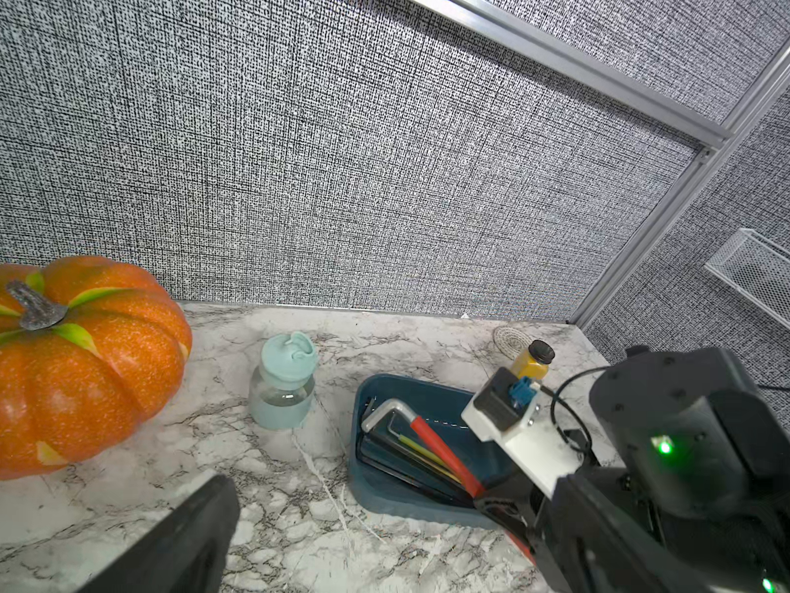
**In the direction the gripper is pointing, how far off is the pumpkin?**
15.0 cm

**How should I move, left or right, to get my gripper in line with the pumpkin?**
left

